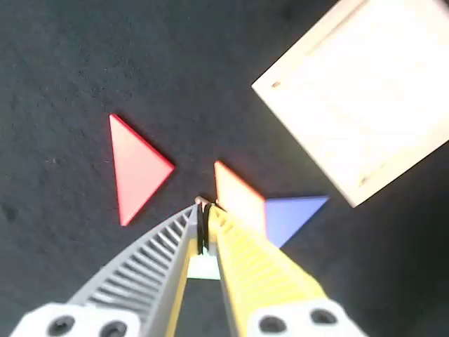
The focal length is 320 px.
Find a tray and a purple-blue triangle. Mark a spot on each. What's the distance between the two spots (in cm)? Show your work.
Tray: at (358, 99), depth ~ 22.9 cm
Purple-blue triangle: at (291, 215), depth ~ 24.6 cm
Difference across the image ~ 9.6 cm
Depth difference = 24.6 - 22.9 = 1.7 cm
Distance = sqrt(difference across the image**2 + depth difference**2) = sqrt(9.6**2 + 1.7**2) = 9.7 cm
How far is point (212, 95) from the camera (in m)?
0.24
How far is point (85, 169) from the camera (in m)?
0.27
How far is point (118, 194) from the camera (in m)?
0.27
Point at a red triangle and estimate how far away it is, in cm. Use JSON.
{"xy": [137, 169], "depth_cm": 26.2}
